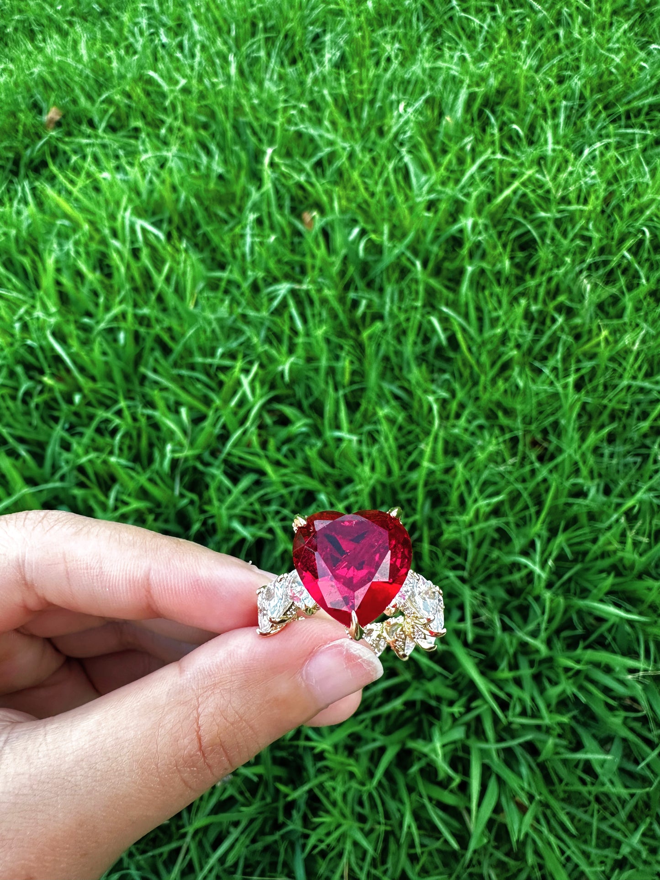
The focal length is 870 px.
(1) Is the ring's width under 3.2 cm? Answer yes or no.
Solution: Yes.
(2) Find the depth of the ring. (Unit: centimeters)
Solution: About 10.6 cm.
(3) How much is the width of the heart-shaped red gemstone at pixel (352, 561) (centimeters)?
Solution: About 1.4 cm.
